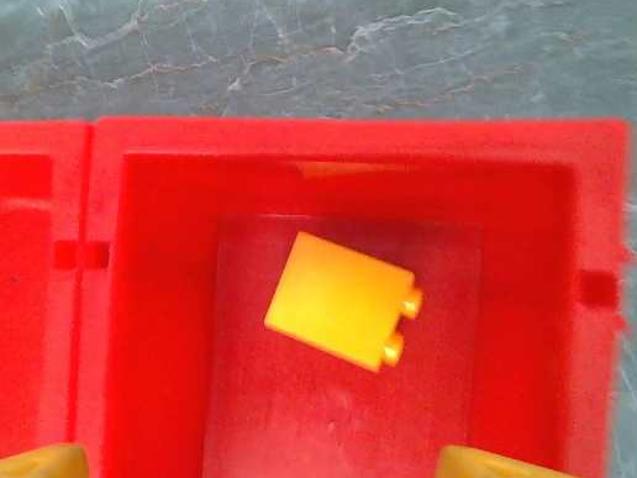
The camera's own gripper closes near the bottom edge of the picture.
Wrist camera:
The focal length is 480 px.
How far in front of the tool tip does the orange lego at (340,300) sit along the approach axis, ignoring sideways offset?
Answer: The orange lego at (340,300): 2.5 inches.
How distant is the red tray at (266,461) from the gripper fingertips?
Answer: 3.9 inches away.
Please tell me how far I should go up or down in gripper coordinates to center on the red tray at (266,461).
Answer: Move 2.7 inches down.
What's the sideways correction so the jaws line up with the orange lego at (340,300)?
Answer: Just about 0.9 inches to the right.
